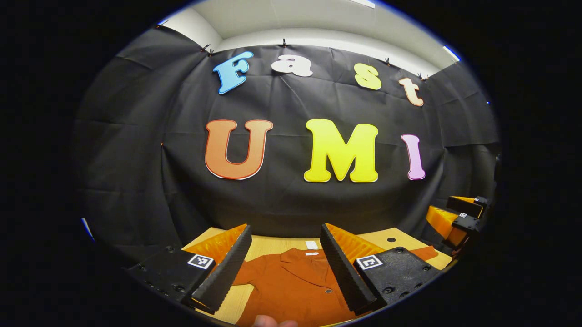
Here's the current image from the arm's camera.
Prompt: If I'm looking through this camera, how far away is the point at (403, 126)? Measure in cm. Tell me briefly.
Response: It's about 58.5 cm away.

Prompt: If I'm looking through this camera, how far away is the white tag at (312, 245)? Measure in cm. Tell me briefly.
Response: It's about 59.4 cm away.

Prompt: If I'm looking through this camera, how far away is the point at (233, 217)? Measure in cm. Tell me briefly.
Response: It's about 63.5 cm away.

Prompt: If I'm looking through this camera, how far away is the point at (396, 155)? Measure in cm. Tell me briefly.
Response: It's about 58.2 cm away.

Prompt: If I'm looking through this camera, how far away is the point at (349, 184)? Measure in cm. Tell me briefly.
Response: It's about 59.1 cm away.

